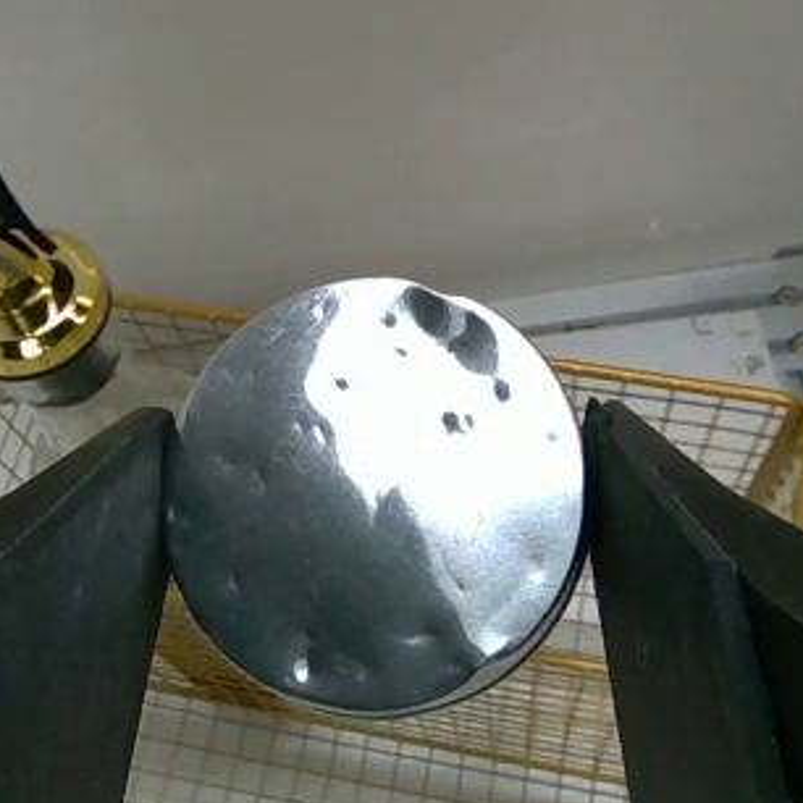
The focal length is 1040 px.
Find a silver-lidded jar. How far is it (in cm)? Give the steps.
Location: (376, 471)
Edges: (373, 279), (373, 715)
Size in the image = 715 - 279 = 436 px
Physical size ≈ 5.3 cm
Distance = focal length · physical size / size in the image = 1040 · 5.3 / 436 = 12.6 cm
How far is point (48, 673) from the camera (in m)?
0.098
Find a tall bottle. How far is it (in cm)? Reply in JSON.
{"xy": [27, 300], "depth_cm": 21.9}
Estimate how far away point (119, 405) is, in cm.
24.3
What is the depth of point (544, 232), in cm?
55.9
